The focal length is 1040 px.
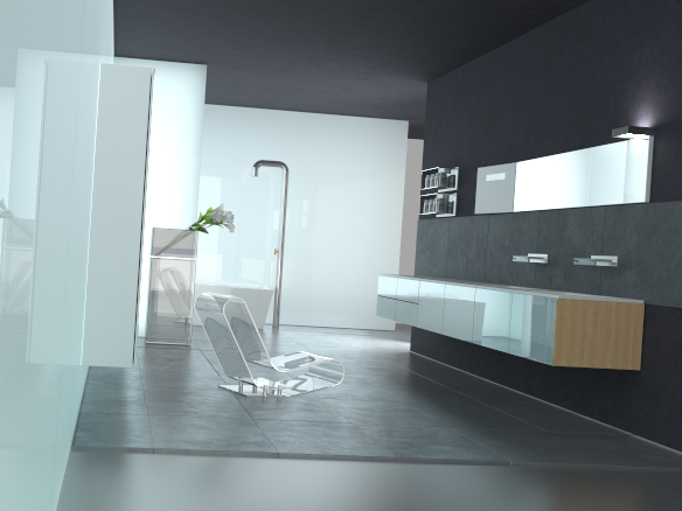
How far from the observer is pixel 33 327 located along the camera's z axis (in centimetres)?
267

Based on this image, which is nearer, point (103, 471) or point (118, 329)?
point (103, 471)

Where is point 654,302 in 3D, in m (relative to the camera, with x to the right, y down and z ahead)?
(2.43, 0.37, 8.25)

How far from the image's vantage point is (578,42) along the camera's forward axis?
9956 millimetres

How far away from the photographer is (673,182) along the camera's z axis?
8.14m

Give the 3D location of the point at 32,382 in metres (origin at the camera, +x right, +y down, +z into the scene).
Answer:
(-0.84, 0.34, 2.75)

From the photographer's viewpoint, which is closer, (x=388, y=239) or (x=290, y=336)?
(x=290, y=336)

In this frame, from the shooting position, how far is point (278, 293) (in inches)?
685

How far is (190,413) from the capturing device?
25.8 ft

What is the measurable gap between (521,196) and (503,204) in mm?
432

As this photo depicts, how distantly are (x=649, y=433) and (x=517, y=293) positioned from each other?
1594 millimetres

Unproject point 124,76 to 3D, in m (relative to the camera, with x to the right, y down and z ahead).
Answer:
(-1.59, -1.31, 7.49)

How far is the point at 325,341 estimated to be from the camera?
1543 cm

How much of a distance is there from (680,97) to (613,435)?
8.81ft

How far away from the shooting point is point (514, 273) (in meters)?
11.1

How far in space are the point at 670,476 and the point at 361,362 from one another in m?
6.08

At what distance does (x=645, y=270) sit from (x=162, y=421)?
3983 mm

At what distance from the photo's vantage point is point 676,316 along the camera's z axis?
7962 mm

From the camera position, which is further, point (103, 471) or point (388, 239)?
point (388, 239)

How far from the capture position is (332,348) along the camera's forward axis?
1434 centimetres

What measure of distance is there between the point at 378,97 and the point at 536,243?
6.26 metres

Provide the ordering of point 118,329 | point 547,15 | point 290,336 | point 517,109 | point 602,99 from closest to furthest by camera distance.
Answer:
point 118,329
point 602,99
point 547,15
point 517,109
point 290,336

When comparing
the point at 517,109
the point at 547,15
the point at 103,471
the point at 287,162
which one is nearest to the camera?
the point at 103,471
